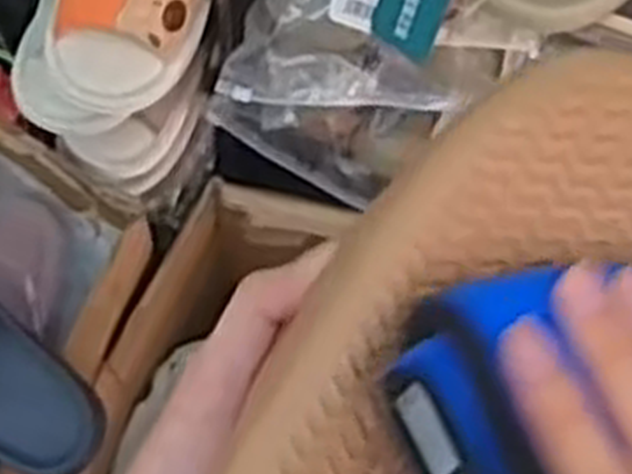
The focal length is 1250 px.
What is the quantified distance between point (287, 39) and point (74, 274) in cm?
32.8

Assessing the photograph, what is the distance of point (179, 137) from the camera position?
1086 millimetres

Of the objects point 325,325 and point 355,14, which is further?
point 355,14

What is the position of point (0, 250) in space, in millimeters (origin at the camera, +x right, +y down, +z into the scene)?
(-277, 12, 1081)

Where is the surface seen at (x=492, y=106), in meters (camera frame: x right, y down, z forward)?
(0.049, -0.037, 0.356)

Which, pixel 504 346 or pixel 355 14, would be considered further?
pixel 355 14

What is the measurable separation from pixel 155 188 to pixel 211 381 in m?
0.730

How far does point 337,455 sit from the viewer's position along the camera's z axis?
0.356 m

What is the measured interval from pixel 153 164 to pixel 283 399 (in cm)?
73.8

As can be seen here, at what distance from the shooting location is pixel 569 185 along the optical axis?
1.170 feet

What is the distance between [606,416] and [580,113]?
0.086m

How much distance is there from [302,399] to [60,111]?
26.40 inches

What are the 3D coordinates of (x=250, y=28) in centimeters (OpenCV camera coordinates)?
(-4.6, -14.6, 87.6)

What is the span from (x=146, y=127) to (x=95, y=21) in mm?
143

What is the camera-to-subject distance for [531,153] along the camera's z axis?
35.3 cm

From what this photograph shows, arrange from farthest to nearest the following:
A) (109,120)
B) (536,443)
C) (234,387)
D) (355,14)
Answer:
(109,120), (355,14), (234,387), (536,443)

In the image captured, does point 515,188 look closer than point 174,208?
Yes

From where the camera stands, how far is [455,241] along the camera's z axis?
349mm

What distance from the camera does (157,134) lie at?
3.389 ft

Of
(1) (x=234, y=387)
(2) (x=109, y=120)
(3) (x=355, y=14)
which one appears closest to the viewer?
(1) (x=234, y=387)

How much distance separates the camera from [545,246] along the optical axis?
1.181 feet

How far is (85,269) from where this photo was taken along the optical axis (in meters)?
1.070

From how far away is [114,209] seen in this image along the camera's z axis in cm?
100.2
